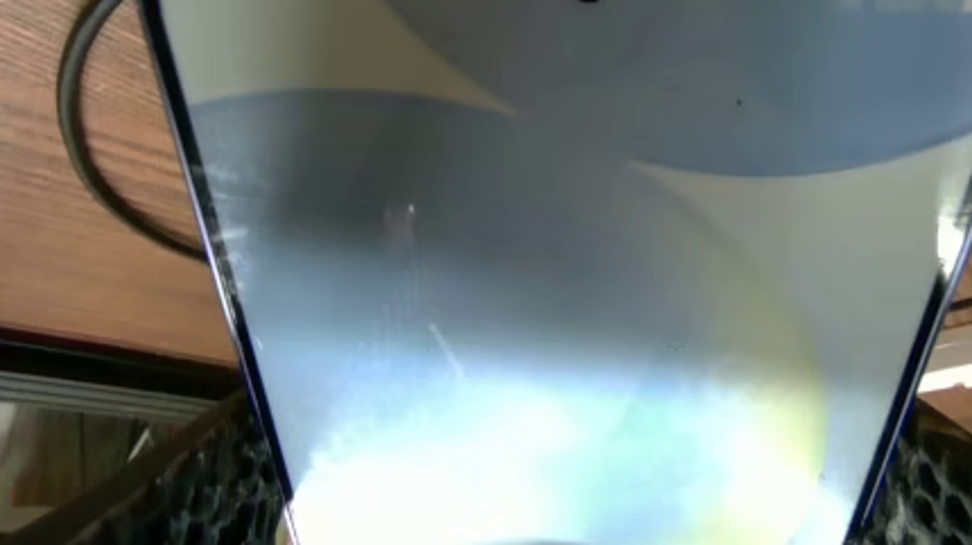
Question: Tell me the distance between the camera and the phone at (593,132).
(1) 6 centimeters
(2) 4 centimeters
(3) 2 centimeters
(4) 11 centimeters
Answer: 1

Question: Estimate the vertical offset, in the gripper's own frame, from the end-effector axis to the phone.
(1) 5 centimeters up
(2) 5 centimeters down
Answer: 1

